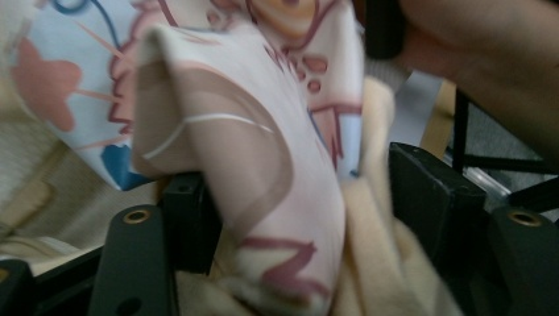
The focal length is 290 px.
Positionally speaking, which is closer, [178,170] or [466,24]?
[178,170]

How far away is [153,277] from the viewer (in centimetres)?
5.5

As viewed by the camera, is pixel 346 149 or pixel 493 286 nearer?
pixel 493 286

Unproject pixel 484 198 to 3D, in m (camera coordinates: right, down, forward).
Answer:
(0.051, 0.010, 0.070)

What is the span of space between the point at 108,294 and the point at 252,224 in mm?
30

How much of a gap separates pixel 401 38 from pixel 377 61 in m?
0.025

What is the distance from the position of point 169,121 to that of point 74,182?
6.1 cm

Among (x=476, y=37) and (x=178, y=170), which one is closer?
(x=178, y=170)

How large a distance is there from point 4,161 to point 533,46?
0.273m

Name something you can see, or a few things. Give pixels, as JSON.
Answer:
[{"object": "garment", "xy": [251, 132]}]

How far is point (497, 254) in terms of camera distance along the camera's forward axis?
0.062 metres

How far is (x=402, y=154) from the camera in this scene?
98 millimetres

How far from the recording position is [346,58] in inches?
3.88

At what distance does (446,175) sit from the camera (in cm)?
8.0

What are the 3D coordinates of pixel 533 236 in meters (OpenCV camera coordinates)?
(0.056, 0.017, 0.063)

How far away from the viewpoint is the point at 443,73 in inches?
7.50

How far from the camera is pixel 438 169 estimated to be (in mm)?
84

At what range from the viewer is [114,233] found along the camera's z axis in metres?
0.066
